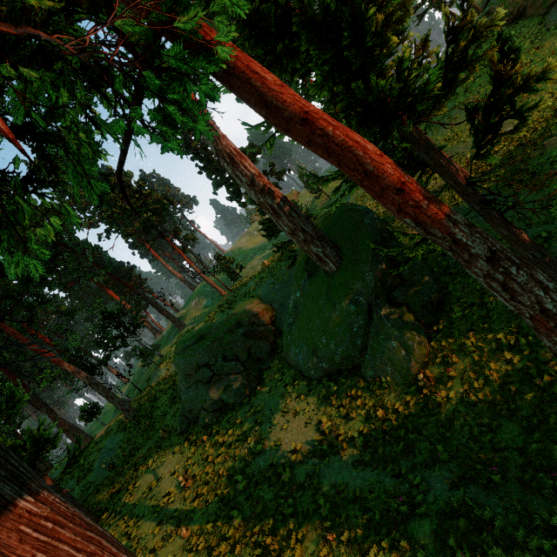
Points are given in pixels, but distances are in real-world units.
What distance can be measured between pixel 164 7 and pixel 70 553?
7563 mm

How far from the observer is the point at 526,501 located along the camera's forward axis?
650cm

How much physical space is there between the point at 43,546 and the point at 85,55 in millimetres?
6788

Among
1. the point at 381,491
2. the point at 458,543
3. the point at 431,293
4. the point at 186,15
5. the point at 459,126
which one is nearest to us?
the point at 186,15

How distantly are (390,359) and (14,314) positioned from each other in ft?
115

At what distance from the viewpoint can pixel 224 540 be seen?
1010 centimetres

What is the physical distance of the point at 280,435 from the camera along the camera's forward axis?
12.8 meters

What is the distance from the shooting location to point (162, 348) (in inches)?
1754

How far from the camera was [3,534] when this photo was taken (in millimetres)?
4273

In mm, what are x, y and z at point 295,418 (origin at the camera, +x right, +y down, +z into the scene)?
(820, 6748, 13453)

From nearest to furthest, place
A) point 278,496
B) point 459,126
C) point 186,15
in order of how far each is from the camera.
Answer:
1. point 186,15
2. point 278,496
3. point 459,126

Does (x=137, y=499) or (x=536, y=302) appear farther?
(x=137, y=499)

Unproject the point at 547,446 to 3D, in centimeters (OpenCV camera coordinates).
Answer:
(696, 433, 719)

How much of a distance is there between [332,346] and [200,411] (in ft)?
29.7

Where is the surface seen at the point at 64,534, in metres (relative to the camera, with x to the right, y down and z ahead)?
(-3.57, 4.28, 4.65)

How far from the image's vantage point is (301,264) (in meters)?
18.1

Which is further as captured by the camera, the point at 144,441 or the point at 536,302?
the point at 144,441

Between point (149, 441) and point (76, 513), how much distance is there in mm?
16130

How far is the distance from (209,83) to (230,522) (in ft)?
44.3

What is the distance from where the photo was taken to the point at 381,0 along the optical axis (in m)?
7.61

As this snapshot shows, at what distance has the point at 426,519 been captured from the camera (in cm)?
715

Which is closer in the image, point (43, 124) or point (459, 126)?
point (43, 124)

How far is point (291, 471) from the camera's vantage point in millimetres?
10766
